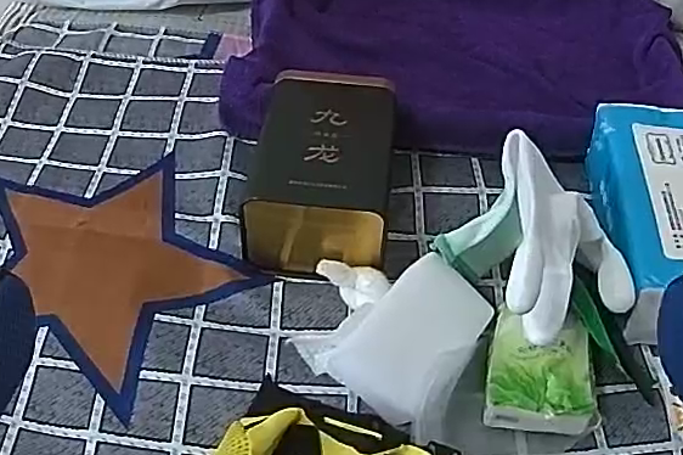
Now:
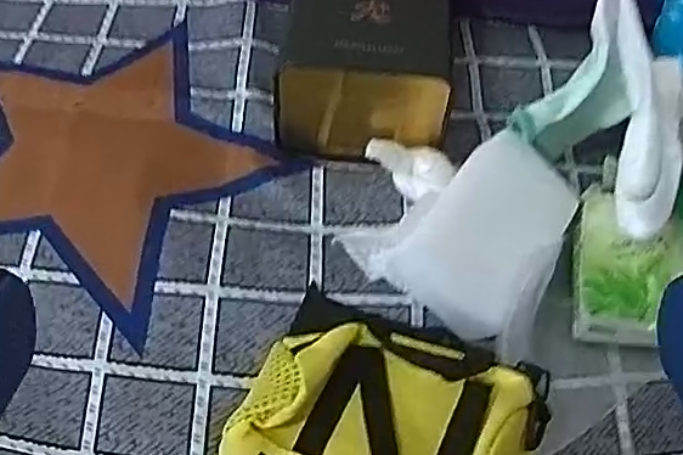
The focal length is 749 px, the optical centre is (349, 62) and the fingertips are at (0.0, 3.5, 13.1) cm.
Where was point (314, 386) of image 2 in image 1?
out of view
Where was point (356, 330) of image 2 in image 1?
[296, 412]
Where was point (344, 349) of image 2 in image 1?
[286, 427]
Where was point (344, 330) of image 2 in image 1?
[287, 412]
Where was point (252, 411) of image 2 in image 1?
out of view
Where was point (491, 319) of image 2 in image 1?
[408, 408]
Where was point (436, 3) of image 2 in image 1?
[380, 145]
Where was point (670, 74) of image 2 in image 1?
[567, 206]
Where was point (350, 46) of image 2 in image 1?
[302, 184]
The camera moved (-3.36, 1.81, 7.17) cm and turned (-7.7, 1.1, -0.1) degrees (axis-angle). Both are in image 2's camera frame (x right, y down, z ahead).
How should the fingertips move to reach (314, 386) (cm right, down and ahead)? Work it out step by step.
Match in image 1: out of view, so can't triangulate
Estimated depth ≈ 25.4 cm
Right of the camera ≈ -1.3 cm
Down from the camera ≈ 11.8 cm
From the fingertips = (right, down, depth) − fingertips = (-1.3, 11.8, 25.4) − (0.0, 3.5, 13.1) = (-1.3, 8.3, 12.3) cm
Between the fingers? no
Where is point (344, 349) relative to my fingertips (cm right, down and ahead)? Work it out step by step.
Match in image 1: (286, 427)
Lens distortion: too large to triangulate
Estimated depth ≈ 26.4 cm
Right of the camera ≈ -0.2 cm
Down from the camera ≈ 10.7 cm
From the fingertips = (right, down, depth) − fingertips = (-0.2, 10.7, 26.4) − (0.0, 3.5, 13.1) = (-0.2, 7.2, 13.3) cm
Between the fingers? no
